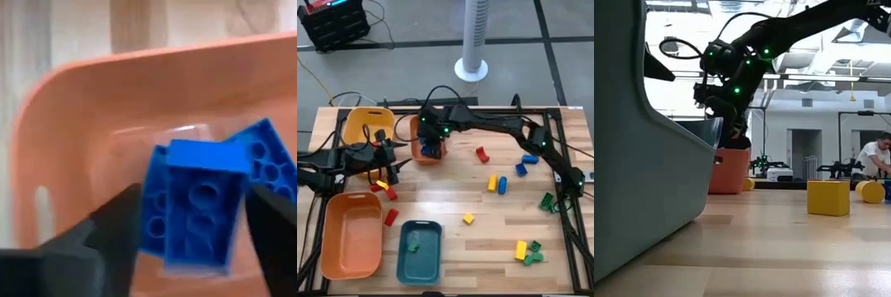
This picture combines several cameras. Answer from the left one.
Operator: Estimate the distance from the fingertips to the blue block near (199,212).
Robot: 0.7 cm
